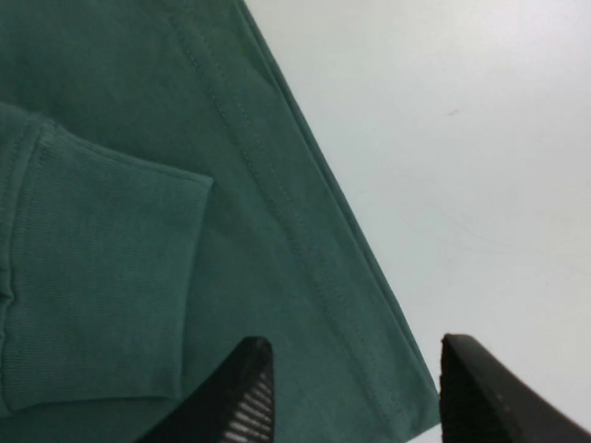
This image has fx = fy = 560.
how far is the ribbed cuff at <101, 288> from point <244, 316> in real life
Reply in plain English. Straight line: 51 mm.
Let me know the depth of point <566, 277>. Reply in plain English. It's 225 mm away.
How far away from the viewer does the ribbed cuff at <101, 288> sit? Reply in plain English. Maybe 205 mm.
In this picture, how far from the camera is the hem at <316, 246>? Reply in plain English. Roughly 211 mm from the viewpoint.
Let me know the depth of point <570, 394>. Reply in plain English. Approximately 234 mm.
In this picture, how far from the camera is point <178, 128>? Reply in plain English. Its depth is about 198 mm.
